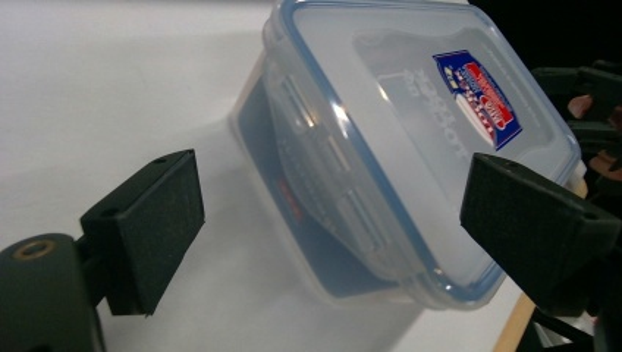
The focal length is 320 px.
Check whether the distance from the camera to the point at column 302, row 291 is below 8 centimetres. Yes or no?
no

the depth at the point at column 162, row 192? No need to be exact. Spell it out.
eight centimetres

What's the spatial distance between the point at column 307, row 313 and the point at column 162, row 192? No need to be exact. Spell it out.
nine centimetres

